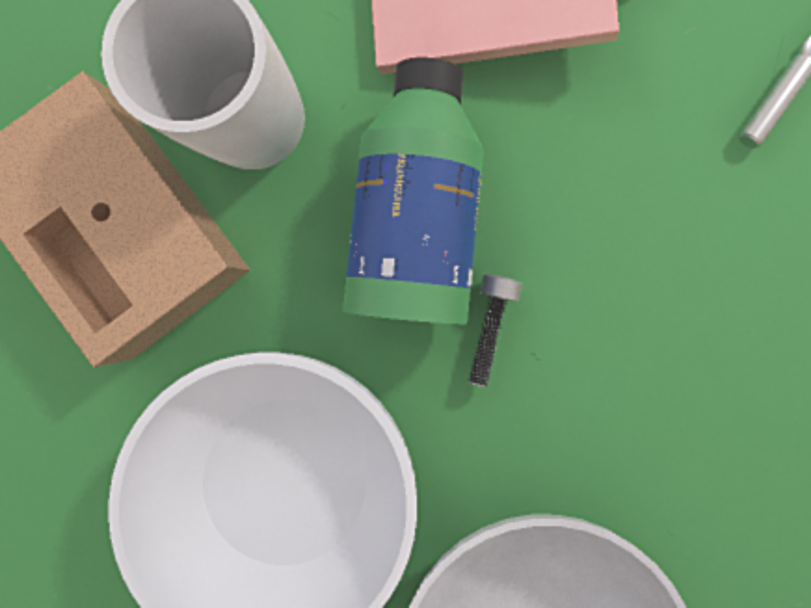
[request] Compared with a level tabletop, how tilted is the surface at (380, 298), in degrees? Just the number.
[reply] 20
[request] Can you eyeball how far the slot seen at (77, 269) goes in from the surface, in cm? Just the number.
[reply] 2
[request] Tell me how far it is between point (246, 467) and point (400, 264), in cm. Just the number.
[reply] 13
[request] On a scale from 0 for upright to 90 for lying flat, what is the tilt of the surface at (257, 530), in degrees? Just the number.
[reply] 90
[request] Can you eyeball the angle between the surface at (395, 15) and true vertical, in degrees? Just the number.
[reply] 79
